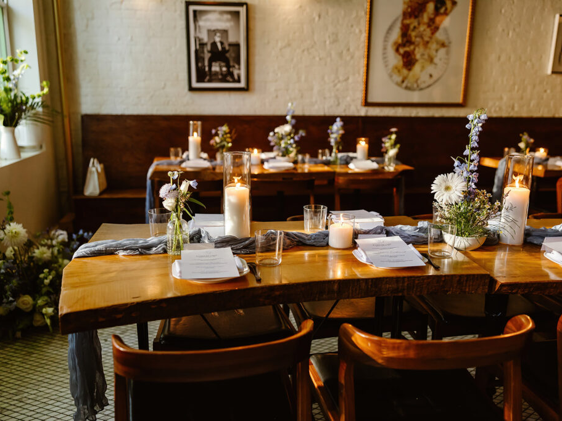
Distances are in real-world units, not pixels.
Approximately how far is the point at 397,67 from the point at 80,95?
313cm

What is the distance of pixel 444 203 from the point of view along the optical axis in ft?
5.96

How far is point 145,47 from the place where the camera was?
457cm

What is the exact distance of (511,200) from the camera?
6.04 feet

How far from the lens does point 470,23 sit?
4.95 m

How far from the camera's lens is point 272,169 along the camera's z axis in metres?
3.56

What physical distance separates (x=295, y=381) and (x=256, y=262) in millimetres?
468

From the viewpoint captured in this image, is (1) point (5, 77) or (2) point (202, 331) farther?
(1) point (5, 77)

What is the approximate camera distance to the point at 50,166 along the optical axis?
4397mm

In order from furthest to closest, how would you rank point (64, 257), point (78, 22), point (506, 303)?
point (78, 22) → point (64, 257) → point (506, 303)

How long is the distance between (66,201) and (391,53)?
11.7ft

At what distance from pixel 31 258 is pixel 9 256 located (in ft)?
0.49

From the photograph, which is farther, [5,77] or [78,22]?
[78,22]

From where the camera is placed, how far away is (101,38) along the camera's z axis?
14.7 ft

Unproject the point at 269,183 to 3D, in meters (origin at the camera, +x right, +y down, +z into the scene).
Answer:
(-0.08, -0.17, 3.19)

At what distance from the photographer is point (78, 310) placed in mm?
1269

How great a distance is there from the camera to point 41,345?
2620mm

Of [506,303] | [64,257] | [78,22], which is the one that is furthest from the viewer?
[78,22]

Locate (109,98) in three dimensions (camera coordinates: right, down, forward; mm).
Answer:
(-1639, -1073, 4619)

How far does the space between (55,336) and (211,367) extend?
2074mm

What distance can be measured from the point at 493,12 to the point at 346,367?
4960mm

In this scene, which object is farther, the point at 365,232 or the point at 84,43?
the point at 84,43

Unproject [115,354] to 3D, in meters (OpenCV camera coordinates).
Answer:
(-0.36, 0.31, 1.04)
